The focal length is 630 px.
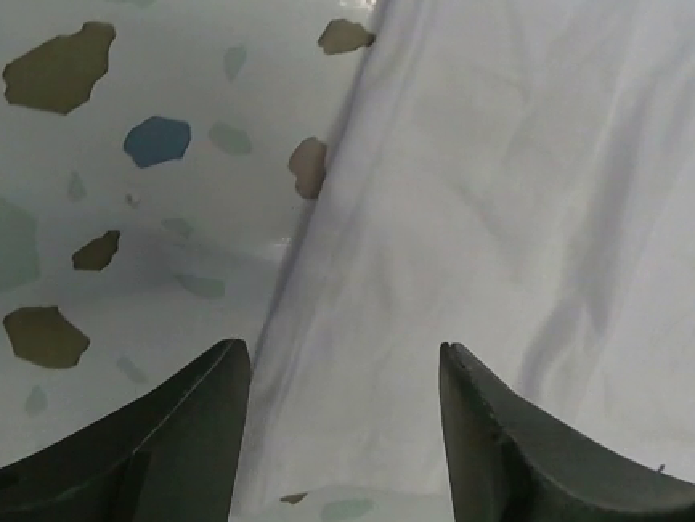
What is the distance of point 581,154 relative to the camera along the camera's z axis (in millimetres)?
206

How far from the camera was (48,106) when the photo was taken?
0.459ft

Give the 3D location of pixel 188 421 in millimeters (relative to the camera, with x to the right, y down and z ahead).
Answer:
(-25, 25, 100)

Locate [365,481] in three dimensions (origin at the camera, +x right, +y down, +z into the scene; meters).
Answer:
(0.007, 0.080, 0.229)

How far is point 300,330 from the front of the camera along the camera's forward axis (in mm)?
191

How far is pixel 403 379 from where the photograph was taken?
0.22 m

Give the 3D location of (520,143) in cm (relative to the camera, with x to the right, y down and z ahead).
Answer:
(5.5, -3.7, 19.5)

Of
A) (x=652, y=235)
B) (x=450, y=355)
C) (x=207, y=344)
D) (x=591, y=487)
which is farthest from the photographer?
(x=652, y=235)

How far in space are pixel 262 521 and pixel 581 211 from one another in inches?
6.08

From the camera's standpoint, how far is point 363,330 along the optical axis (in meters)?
0.20

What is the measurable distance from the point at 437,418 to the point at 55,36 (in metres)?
0.17

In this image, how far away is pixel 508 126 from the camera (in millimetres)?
190

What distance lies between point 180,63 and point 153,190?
31mm

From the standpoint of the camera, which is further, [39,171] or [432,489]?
[432,489]

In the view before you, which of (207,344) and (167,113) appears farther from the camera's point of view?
(207,344)

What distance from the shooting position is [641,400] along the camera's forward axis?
0.920ft

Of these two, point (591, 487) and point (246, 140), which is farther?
point (246, 140)

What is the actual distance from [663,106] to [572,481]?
0.18m

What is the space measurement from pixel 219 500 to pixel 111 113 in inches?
3.48

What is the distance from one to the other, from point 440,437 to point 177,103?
0.506 ft

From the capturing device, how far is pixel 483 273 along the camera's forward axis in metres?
0.21

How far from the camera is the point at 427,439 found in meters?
0.23

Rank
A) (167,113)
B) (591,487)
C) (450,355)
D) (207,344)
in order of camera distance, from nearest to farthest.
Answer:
(591,487) < (450,355) < (167,113) < (207,344)
